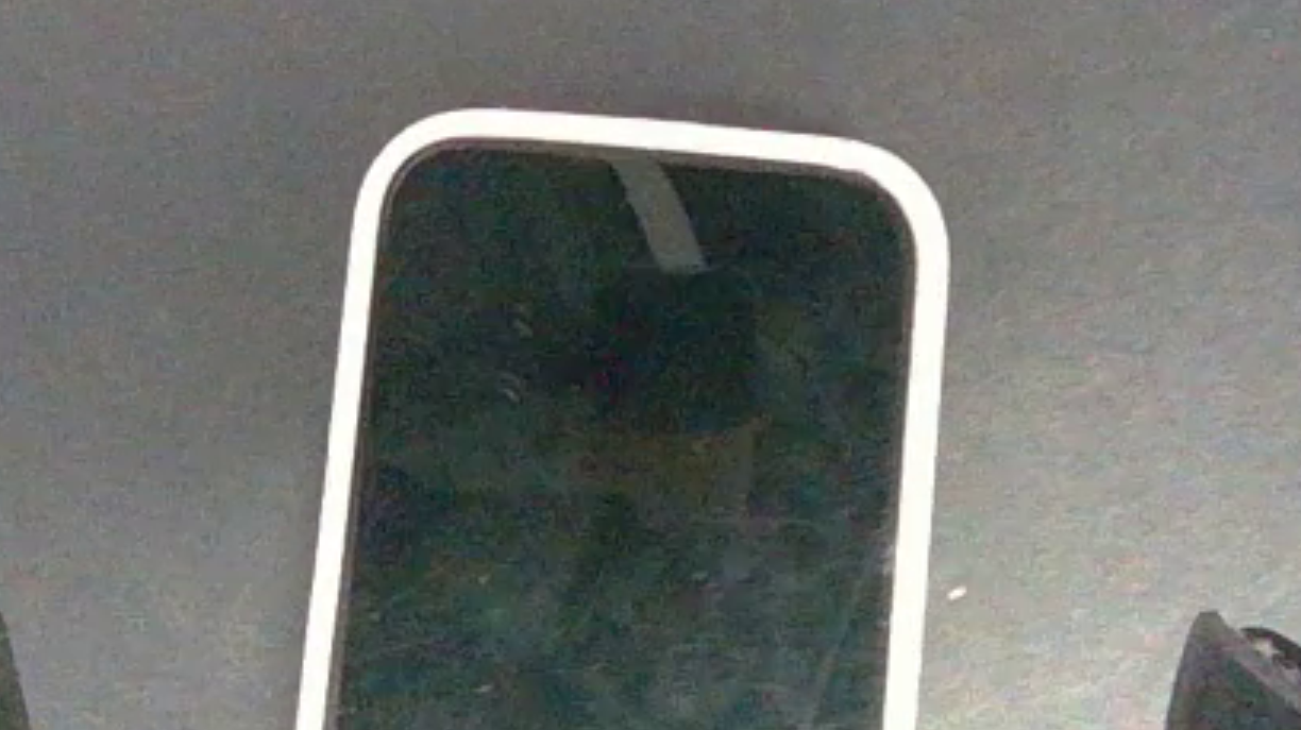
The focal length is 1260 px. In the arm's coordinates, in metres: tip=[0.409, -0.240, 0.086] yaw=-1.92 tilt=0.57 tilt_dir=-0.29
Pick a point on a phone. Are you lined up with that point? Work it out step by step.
Phone: at (607, 728)
Spot straight below the gripper: (619, 578)
Offset right in the image ~ -0.001 m
Offset up in the image ~ -0.020 m
Image right, in the arm's axes = (cos(yaw), sin(yaw)) = (cos(-1.92), sin(-1.92)) = (-0.342, -0.940)
Image up, in the arm's axes = (-sin(yaw), cos(yaw)) = (0.940, -0.342)
Move = offset right * image right + offset up * image up = -0.001 * (-0.342, -0.940) + (-0.020) * (0.940, -0.342) = (-0.018, 0.008) m
Goal = tip + move = (0.409, -0.240) + (-0.018, 0.008) = (0.391, -0.232) m
Distance to move = sqrt((-0.018)**2 + 0.008**2) = 0.01970 m
Lined up (within 0.02 m)? 0.01970 < 0.02, so yes
